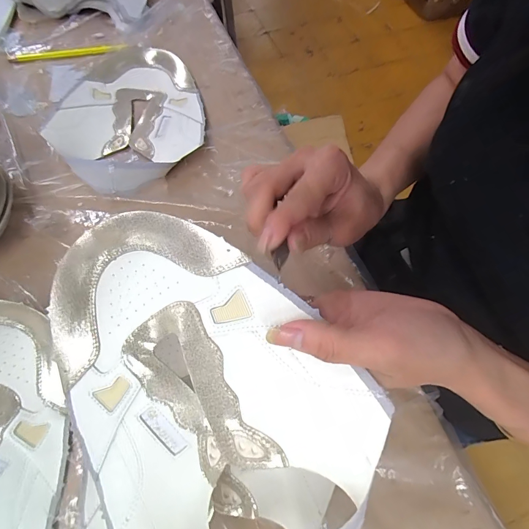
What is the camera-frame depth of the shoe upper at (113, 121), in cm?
40.7
